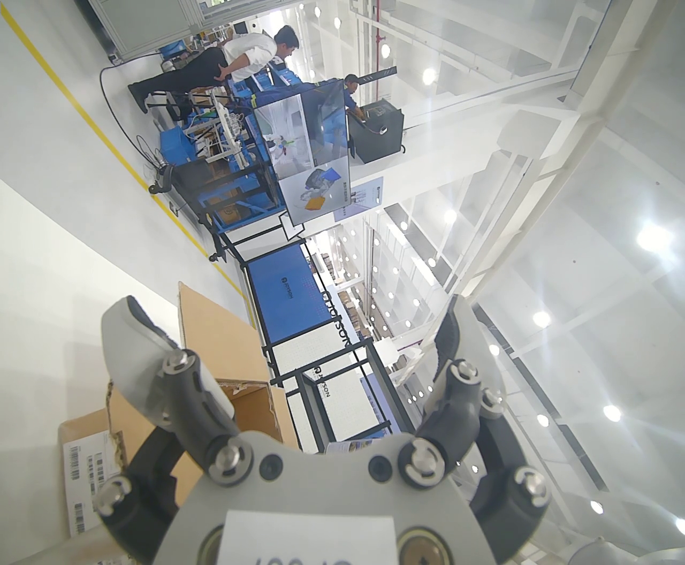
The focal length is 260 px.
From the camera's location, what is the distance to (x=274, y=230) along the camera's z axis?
367.4cm

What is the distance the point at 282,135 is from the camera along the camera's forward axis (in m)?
2.329

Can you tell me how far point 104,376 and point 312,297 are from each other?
342.4 cm

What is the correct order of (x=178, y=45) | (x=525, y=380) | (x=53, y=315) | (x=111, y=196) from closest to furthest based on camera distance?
(x=53, y=315) < (x=111, y=196) < (x=178, y=45) < (x=525, y=380)

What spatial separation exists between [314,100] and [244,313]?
2.565 metres

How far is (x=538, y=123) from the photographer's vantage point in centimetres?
359.1

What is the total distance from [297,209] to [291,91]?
115.1 cm

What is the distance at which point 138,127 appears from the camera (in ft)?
7.488

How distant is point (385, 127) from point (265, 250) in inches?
99.28

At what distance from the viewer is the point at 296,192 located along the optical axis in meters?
2.825

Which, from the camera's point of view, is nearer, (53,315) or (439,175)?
(53,315)

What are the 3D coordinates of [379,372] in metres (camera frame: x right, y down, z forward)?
(0.216, 0.350, 1.053)

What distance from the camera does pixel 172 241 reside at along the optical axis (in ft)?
7.074

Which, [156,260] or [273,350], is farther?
[273,350]

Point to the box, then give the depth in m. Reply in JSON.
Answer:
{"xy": [226, 343], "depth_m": 0.389}

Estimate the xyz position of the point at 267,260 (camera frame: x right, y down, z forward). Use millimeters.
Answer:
(-965, -435, 4157)

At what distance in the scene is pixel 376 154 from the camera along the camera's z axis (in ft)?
12.271

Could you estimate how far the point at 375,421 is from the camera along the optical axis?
2965 mm
